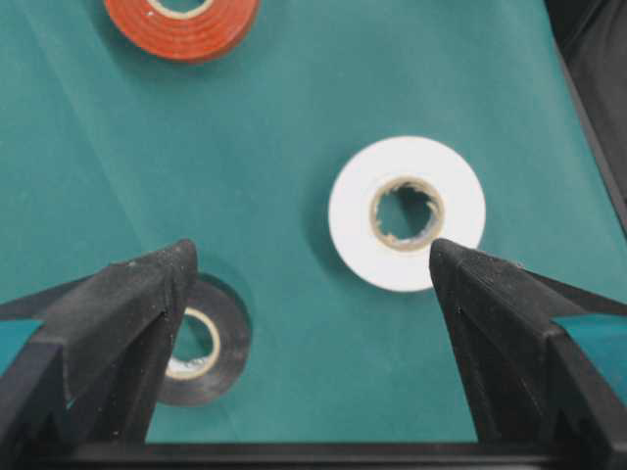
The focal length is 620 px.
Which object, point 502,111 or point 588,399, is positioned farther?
point 502,111

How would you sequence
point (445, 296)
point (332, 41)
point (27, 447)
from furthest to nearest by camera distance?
point (332, 41) → point (445, 296) → point (27, 447)

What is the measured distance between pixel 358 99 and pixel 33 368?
0.845 ft

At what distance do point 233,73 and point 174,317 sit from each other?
0.201m

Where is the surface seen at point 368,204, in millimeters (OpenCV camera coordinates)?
(32, -13, 310)

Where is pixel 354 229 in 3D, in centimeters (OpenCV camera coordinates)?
(2.5, -0.1, 31.1)

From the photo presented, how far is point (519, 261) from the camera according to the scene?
1.080 ft

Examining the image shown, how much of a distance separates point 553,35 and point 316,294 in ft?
0.597

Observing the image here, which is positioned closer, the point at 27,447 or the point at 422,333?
the point at 27,447

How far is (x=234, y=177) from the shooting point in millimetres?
327

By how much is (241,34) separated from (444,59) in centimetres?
10.3

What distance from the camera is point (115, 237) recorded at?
331 millimetres

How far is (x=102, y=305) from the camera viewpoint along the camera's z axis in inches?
4.31

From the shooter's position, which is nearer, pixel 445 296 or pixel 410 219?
pixel 445 296

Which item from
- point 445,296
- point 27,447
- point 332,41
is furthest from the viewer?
point 332,41

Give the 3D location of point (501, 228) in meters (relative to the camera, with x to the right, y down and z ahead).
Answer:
(0.103, -0.001, 0.328)

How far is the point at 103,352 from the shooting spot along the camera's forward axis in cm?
10.4

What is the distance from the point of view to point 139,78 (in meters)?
0.321

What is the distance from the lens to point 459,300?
142 millimetres

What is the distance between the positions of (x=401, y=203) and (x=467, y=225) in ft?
0.121

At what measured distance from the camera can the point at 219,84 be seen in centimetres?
32.2

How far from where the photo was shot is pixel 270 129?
32.4 centimetres

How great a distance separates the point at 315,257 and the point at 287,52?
0.351ft
